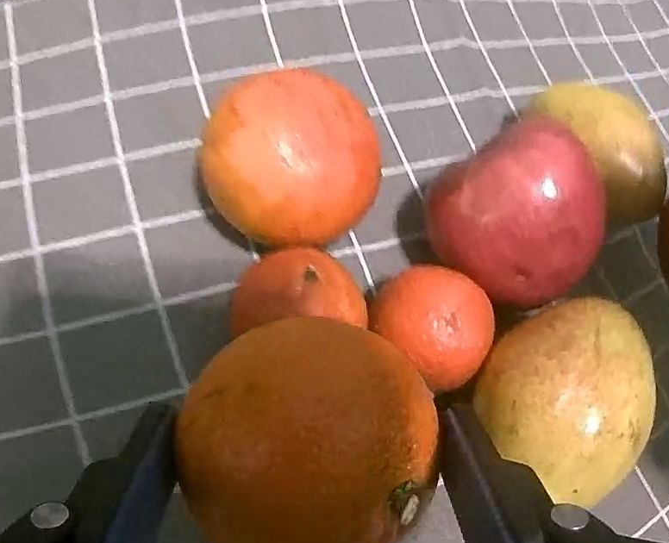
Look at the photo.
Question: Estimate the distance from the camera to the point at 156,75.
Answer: ~21.7 cm

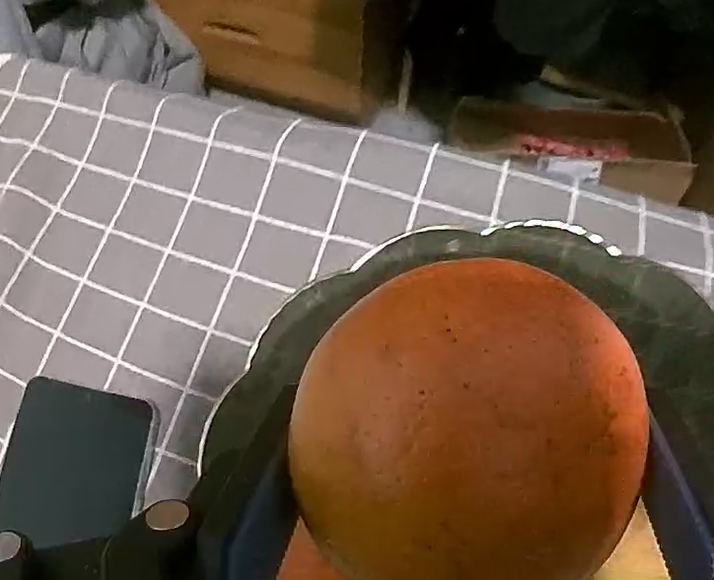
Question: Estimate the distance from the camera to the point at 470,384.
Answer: ~8.1 cm

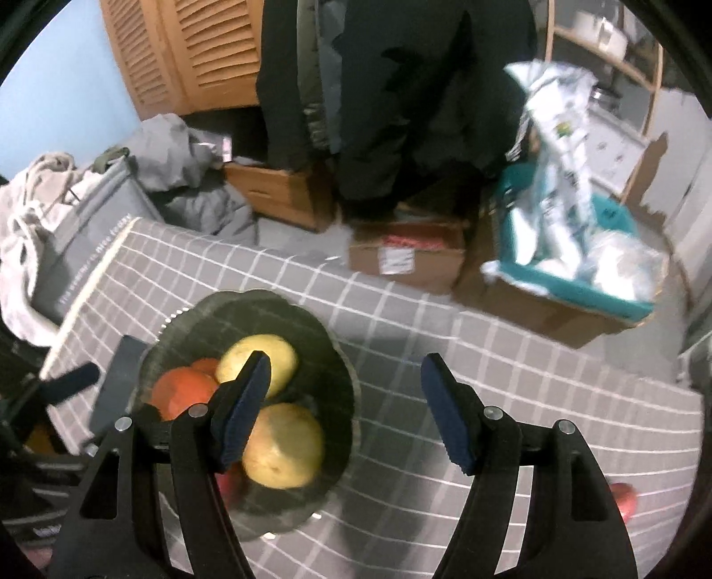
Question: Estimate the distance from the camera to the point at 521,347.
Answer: ~23.6 cm

